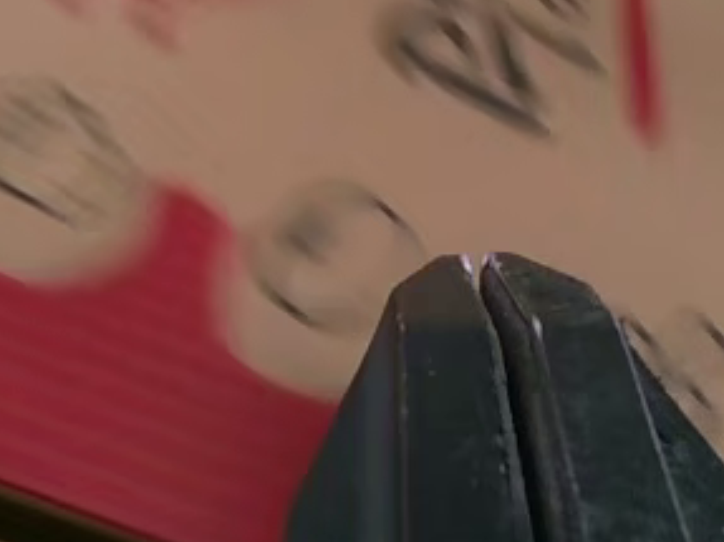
farthest of the point at <311, 341> and the point at <538, 64>: point at <538, 64>
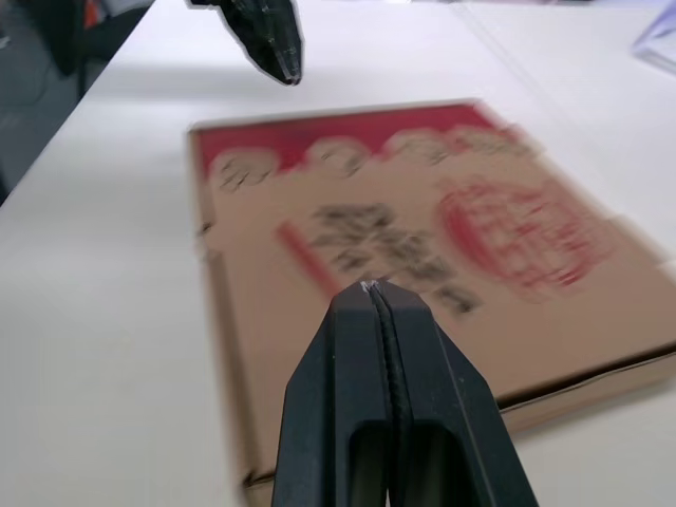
farthest of the point at <538, 111> and the point at <213, 173>: point at <538, 111>
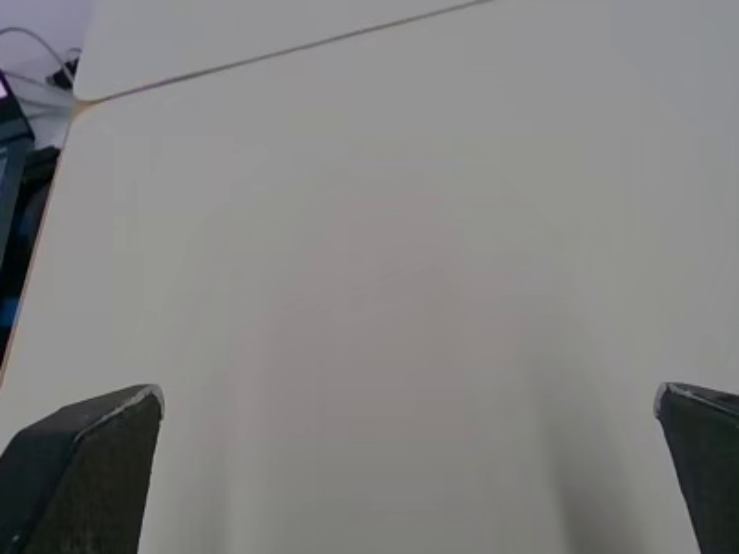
farthest of the point at <19, 448> and the point at <324, 463>: point at <324, 463>
